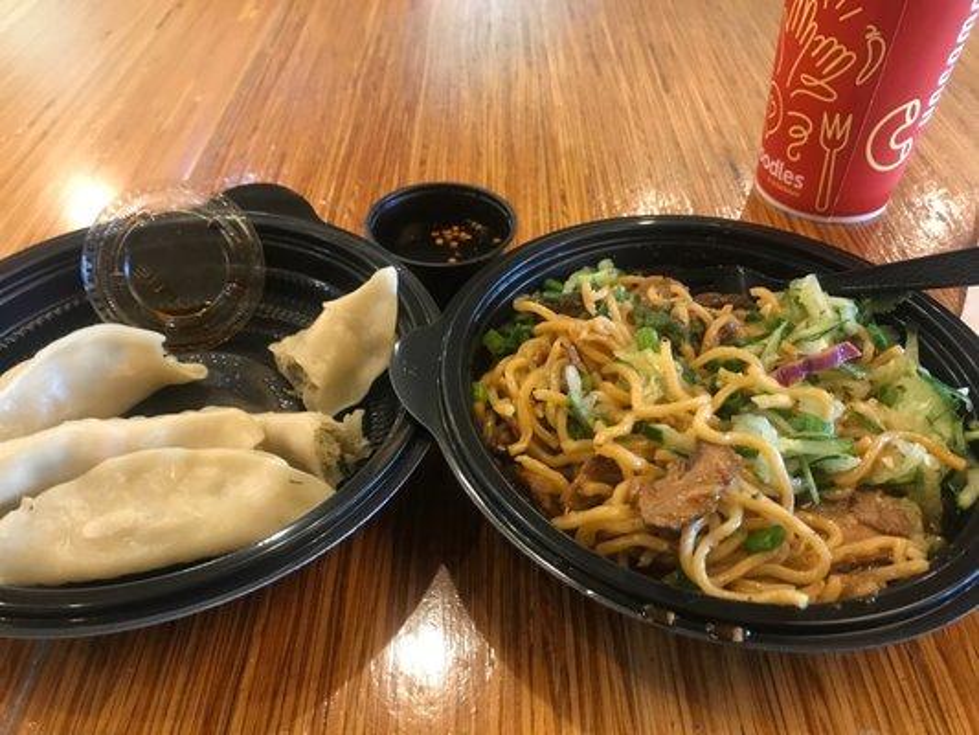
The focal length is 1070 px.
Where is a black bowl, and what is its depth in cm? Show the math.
Pixel: (432, 215)
Endpoints: (364, 226), (513, 234)
Size in the image = √((513 − 364)² + (234 − 226)²) = 149 px
Physical size ≈ 6.0 cm
Depth = focal length × physical size / size in the image = 1070 × 6.0 / 149 = 43.1 cm
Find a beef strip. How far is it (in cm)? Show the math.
Pixel: (687, 487)
Endpoints: (641, 515), (737, 456)
Size in the image = √((737 − 641)² + (515 − 456)²) = 113 px
Physical size ≈ 3.3 cm
Depth = focal length × physical size / size in the image = 1070 × 3.3 / 113 = 31.2 cm
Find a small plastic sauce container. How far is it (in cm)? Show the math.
Pixel: (175, 265)
Endpoints: (83, 245), (261, 287)
Size in the image = √((261 − 83)² + (287 − 245)²) = 183 px
Physical size ≈ 7.0 cm
Depth = focal length × physical size / size in the image = 1070 × 7.0 / 183 = 40.9 cm
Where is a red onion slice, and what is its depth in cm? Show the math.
Pixel: (816, 362)
Endpoints: (774, 377), (858, 348)
Size in the image = √((858 − 774)² + (377 − 348)²) = 89 px
Physical size ≈ 2.9 cm
Depth = focal length × physical size / size in the image = 1070 × 2.9 / 89 = 34.9 cm
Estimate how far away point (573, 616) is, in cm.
31.9
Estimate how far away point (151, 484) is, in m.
0.330
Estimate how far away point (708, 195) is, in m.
0.505
